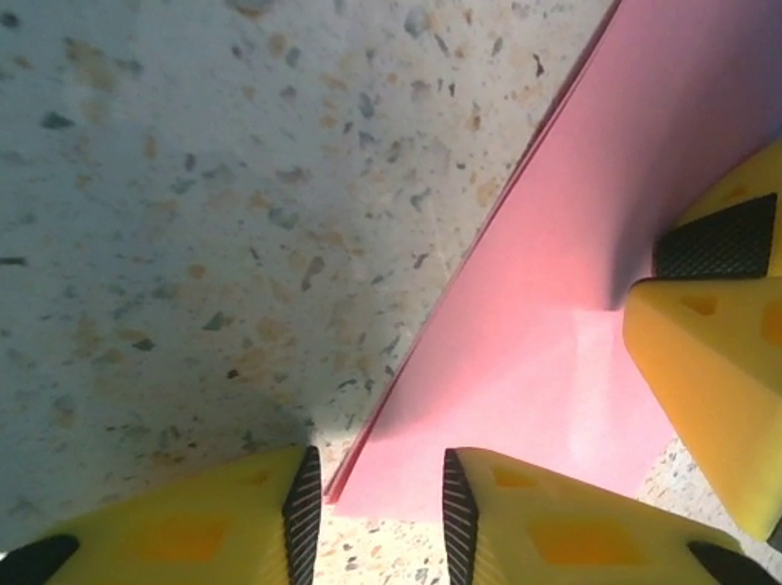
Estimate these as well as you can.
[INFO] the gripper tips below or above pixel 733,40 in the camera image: Below.
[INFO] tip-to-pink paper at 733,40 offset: Right: 6.1 centimeters; up: 5.9 centimeters; forward: 4.3 centimeters.
